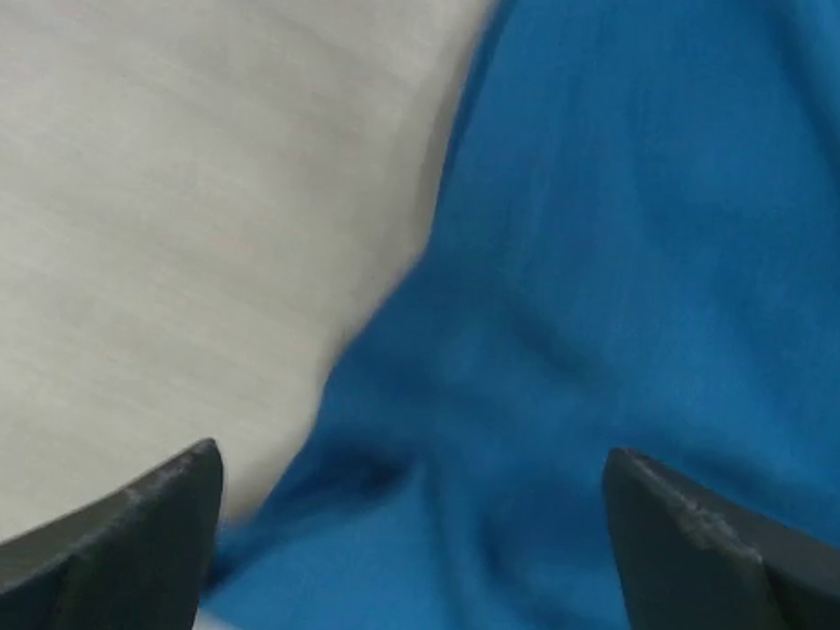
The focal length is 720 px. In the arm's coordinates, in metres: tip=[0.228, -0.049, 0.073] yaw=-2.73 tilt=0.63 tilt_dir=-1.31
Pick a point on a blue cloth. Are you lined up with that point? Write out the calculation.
Blue cloth: at (722, 249)
Where the gripper would land if lowered vertically: (396, 380)
Offset right in the image ≈ 0.094 m
Offset up in the image ≈ 0.038 m
Image right, in the arm's axes = (cos(yaw), sin(yaw)) = (cos(-2.73), sin(-2.73)) = (-0.916, -0.400)
Image up, in the arm's axes = (-sin(yaw), cos(yaw)) = (0.400, -0.916)
Move = offset right × image right + offset up × image up = 0.094 × (-0.916, -0.400) + 0.038 × (0.400, -0.916) = (-0.071, -0.072) m
Target = tip + move = (0.228, -0.049) + (-0.071, -0.072) = (0.157, -0.121) m
Distance to move = √((-0.071)² + (-0.072)²) = 0.101 m
Lined up (within 0.02 m)? 0.101 ≥ 0.02, so no
